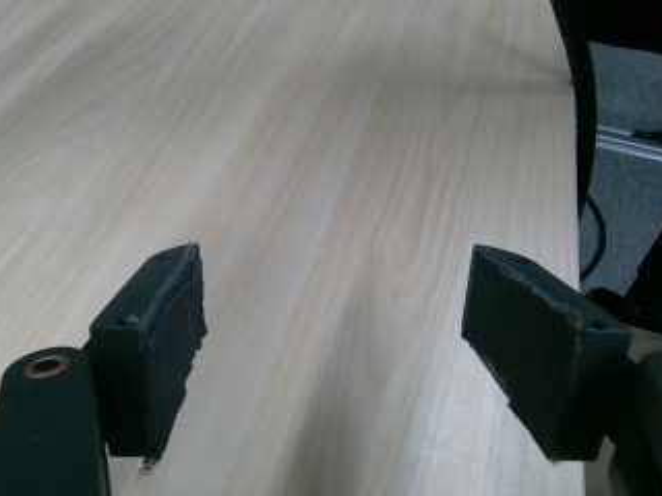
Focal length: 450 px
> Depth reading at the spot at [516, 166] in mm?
Around 228 mm.
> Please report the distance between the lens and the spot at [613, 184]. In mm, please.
Roughly 1172 mm from the viewpoint.
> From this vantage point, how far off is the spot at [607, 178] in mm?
Roughly 1183 mm.
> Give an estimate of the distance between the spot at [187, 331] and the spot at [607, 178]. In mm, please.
It's about 1327 mm.
